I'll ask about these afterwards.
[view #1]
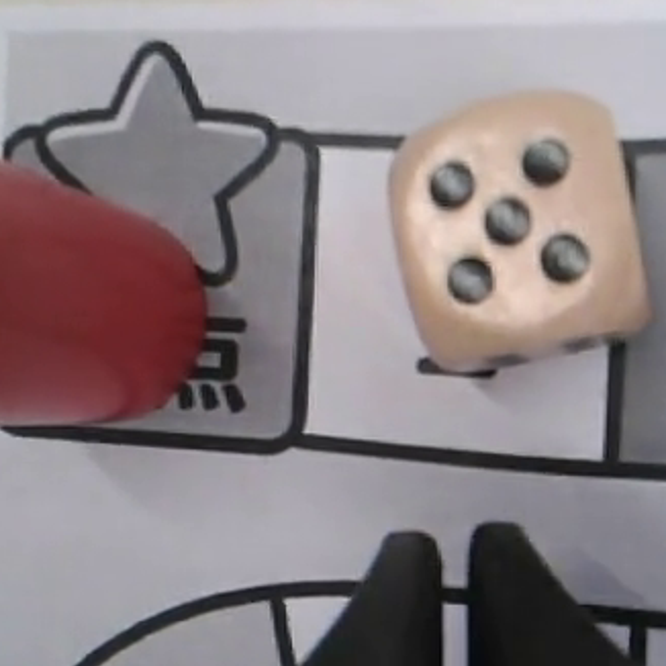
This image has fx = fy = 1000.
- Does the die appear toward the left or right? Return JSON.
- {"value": "right"}
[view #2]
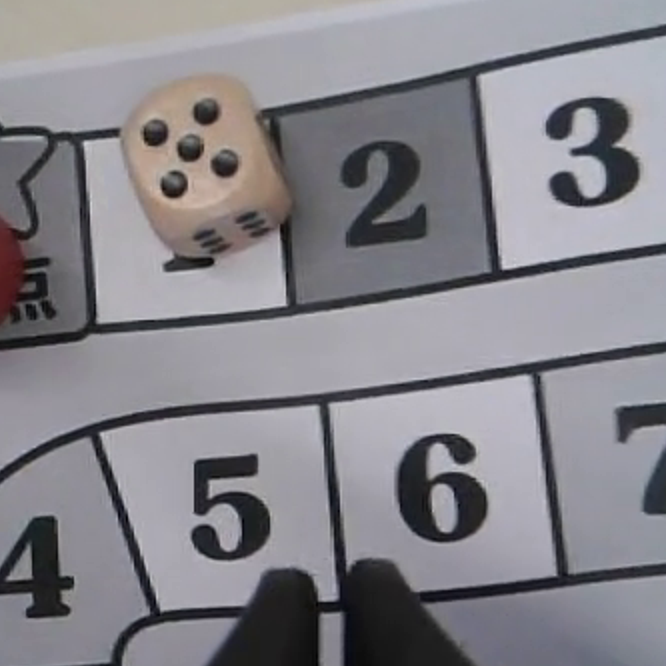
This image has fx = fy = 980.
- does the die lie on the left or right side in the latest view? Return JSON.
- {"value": "left"}
